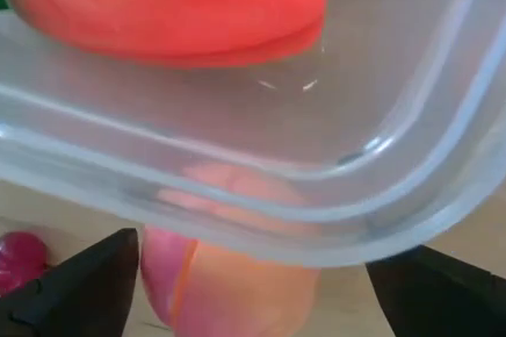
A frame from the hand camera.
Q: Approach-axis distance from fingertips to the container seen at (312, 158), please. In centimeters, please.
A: 1.9cm
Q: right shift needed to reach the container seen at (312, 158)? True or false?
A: true
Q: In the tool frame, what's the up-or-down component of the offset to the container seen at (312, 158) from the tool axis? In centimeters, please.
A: up by 2.0cm
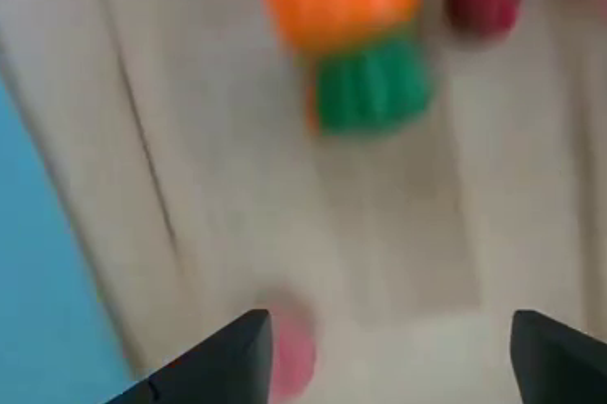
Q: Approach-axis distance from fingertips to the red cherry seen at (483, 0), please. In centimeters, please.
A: 5.3cm
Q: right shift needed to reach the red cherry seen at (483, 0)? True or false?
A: true
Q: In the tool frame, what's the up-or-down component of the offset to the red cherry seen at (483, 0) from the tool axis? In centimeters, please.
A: up by 6.6cm
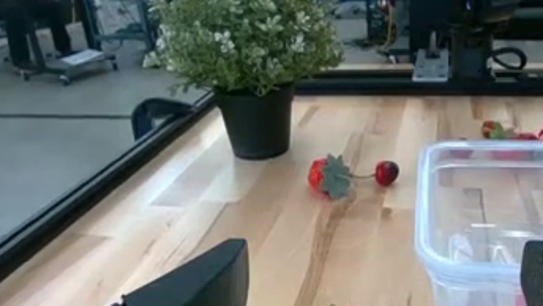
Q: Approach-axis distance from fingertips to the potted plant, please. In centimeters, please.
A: 38.5cm
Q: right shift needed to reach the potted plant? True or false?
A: false
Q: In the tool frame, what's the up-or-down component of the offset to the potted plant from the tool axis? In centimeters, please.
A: up by 0.9cm
